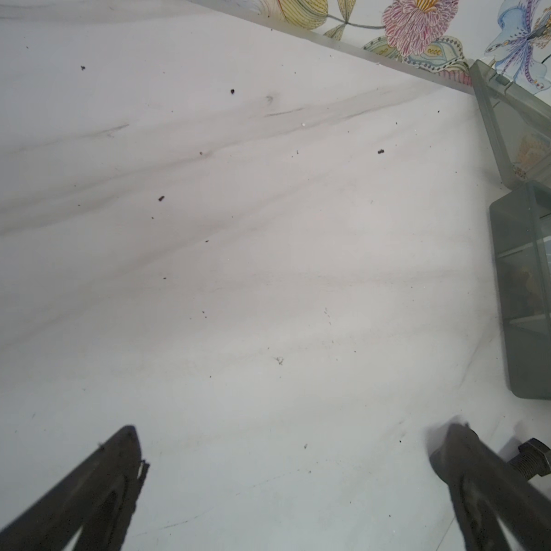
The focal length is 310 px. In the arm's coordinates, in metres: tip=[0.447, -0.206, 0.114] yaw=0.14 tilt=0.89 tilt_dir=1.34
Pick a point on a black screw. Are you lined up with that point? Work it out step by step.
Black screw: at (532, 461)
Spot straight below the gripper: (224, 416)
Gap right in the image ≈ 0.242 m
Gap up in the image ≈ -0.038 m
Image right, in the arm's axes = (cos(yaw), sin(yaw)) = (cos(0.14), sin(0.14)) = (0.990, 0.140)
Image up, in the arm's axes = (-sin(yaw), cos(yaw)) = (-0.140, 0.990)
Move = gap right × image right + gap up × image up = 0.242 × (0.990, 0.140) + (-0.038) × (-0.140, 0.990) = (0.245, -0.004) m
New position = tip + move = (0.447, -0.206) + (0.245, -0.004) = (0.692, -0.210) m
Length of the move = √(0.245² + (-0.004)²) = 0.245 m
Lined up (within 0.02 m)? 0.245 ≥ 0.02, so no
